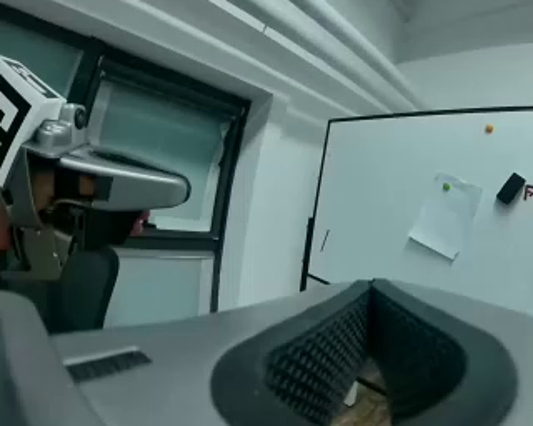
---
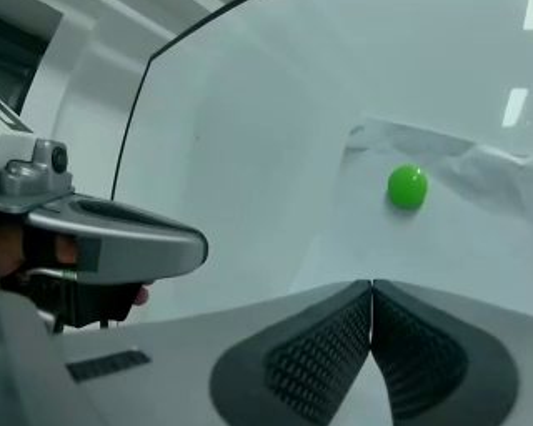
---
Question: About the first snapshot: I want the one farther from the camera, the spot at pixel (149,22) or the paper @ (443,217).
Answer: the spot at pixel (149,22)

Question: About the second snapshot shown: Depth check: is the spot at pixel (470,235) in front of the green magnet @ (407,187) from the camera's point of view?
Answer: yes

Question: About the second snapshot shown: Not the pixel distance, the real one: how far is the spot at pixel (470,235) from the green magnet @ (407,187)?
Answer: 2.2 inches

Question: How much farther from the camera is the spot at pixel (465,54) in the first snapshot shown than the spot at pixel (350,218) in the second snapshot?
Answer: 39.3 inches

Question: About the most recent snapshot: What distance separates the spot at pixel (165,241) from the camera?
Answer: 6.1 inches

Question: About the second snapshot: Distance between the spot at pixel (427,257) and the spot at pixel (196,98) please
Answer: 15.7 inches

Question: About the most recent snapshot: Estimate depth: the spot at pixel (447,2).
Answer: 5.1 inches

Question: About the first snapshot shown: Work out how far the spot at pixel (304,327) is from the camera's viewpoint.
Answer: 3.0 inches

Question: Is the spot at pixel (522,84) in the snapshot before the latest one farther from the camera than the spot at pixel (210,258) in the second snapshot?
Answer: yes

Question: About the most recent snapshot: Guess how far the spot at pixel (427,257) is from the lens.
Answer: 5.8 inches

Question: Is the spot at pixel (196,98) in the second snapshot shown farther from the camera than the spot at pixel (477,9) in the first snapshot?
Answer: no

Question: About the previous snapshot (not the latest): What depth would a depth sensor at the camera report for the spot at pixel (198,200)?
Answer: 62.3 inches

